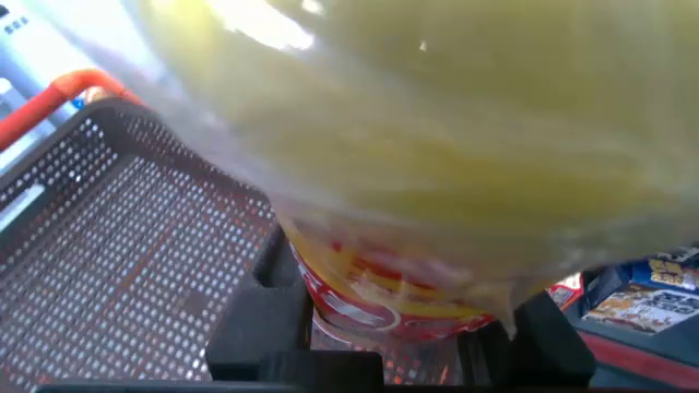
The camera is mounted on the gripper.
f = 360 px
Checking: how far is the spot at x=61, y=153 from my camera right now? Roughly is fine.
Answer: Approximately 43 centimetres.
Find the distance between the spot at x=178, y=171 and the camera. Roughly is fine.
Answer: Approximately 45 centimetres.
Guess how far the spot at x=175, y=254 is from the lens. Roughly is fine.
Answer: Approximately 40 centimetres.
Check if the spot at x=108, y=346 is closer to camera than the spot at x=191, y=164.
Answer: Yes.
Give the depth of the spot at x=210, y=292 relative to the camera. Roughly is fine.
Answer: Approximately 38 centimetres.
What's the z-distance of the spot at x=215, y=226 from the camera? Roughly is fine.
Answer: Approximately 41 centimetres.
